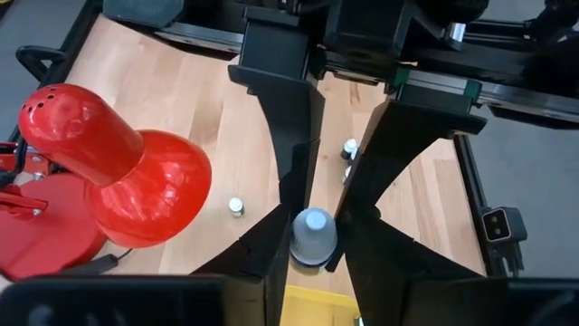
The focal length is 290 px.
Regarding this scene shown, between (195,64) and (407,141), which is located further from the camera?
(195,64)

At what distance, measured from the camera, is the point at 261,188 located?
0.461m

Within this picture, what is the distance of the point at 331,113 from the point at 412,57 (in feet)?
1.452

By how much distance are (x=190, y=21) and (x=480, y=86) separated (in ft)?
0.357

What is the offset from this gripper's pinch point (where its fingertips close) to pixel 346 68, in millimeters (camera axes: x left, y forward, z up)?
(-12, 9, 59)

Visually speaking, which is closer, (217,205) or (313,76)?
(313,76)

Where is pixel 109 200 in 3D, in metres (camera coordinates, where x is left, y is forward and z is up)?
(0.152, 0.241, -0.028)

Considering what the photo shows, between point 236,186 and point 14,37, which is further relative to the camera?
point 14,37

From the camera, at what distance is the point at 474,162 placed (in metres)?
0.506

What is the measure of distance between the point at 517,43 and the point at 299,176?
769mm

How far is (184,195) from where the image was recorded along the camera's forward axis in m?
0.263

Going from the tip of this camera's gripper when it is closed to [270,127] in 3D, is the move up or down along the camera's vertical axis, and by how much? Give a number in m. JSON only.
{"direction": "up", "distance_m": 0.034}

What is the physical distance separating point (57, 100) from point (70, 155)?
38 mm

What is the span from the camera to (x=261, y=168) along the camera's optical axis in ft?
1.566

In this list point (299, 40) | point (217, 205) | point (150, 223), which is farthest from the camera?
point (217, 205)

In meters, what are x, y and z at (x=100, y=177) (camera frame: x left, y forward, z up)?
(0.150, 0.227, -0.009)

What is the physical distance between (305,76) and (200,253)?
37.0 centimetres

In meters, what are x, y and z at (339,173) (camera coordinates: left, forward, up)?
(-0.078, 0.484, -0.012)

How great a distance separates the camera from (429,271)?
0.059m

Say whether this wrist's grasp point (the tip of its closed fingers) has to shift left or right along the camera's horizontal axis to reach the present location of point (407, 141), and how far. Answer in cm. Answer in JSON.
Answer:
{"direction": "right", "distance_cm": 3.1}

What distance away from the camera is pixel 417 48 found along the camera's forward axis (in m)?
0.099

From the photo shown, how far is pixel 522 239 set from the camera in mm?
399

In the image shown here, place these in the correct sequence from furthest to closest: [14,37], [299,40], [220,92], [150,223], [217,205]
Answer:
[14,37] > [220,92] > [217,205] > [150,223] > [299,40]

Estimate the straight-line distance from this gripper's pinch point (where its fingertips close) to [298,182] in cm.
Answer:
1.6

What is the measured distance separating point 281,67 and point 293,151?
3.1cm

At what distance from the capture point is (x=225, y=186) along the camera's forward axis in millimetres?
459

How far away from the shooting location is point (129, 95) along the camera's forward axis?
523mm
